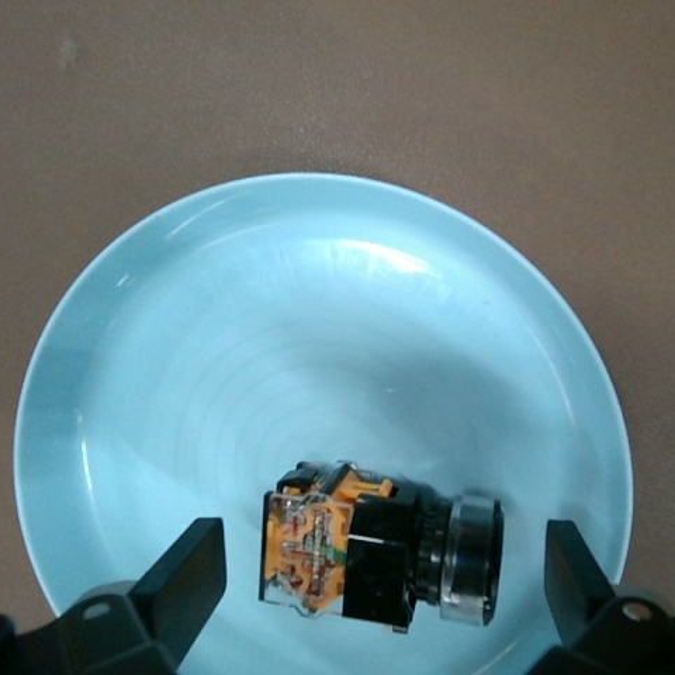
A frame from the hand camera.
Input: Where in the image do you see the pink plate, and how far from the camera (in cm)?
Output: can't see any pink plate
Input: Give a pixel on a blue plate, and its distance along the optical axis in cm.
Output: x=318, y=324, 16.7 cm
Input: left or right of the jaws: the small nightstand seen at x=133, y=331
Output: not in frame
